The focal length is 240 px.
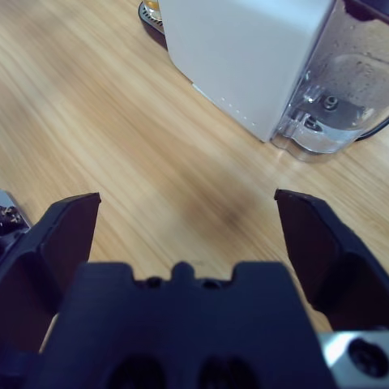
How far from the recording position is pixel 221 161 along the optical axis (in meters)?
0.29

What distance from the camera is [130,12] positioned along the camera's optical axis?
37.1 cm

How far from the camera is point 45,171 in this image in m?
0.30

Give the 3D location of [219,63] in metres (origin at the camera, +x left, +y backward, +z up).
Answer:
(-0.024, -0.249, 0.131)

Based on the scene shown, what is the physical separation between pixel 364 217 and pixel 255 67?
190mm

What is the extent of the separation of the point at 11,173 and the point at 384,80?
1.279ft

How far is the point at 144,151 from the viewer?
0.983 feet

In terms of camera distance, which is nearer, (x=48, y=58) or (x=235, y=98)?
(x=235, y=98)

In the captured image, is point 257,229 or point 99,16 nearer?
point 257,229

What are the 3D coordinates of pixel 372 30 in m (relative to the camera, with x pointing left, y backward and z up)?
(-0.096, -0.135, 0.089)

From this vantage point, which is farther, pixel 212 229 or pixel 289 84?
pixel 212 229

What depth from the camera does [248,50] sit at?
0.20m

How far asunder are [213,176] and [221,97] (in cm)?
9.3

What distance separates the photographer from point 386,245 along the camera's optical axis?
0.821ft

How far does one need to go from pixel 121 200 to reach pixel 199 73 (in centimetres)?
17.6

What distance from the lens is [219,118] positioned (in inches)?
12.08

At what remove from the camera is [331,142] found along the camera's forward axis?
0.787 ft

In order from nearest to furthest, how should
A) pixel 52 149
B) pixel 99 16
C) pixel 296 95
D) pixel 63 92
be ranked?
pixel 296 95, pixel 52 149, pixel 63 92, pixel 99 16

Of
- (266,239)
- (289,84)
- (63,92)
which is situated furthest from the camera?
(63,92)

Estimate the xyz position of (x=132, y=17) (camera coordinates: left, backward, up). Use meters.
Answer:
(0.093, -0.367, 0.266)

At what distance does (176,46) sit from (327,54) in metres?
0.18

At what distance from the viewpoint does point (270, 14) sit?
0.17 metres

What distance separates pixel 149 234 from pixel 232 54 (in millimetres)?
195
